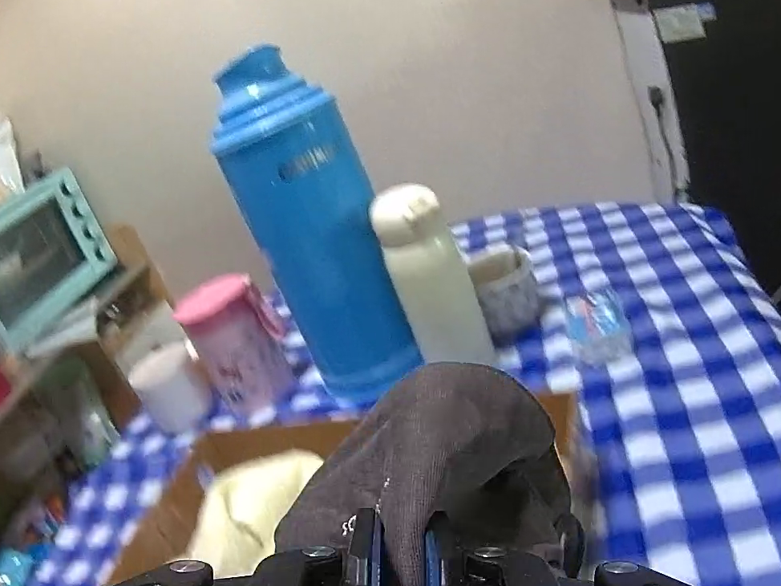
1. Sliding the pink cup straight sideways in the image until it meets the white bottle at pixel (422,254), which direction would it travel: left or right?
right
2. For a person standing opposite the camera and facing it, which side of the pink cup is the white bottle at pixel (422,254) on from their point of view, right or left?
left
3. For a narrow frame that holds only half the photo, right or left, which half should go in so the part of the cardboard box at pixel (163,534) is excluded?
right
